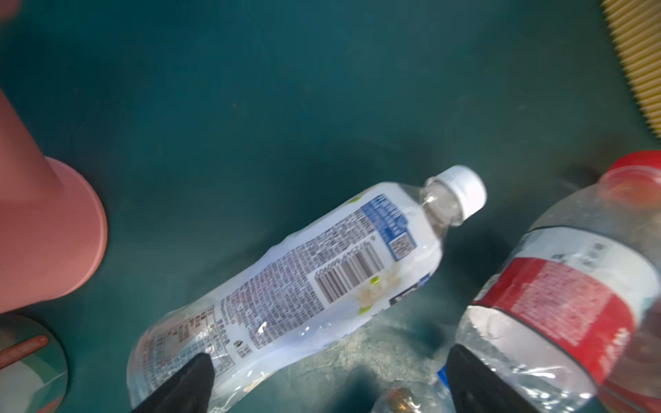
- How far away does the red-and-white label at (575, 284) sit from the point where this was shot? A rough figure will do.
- Approx. 12 cm
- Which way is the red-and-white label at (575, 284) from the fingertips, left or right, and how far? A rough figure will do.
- 13 cm right
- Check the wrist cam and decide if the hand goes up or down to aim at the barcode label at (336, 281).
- Up
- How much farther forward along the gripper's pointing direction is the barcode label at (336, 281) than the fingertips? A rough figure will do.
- Approx. 3 cm
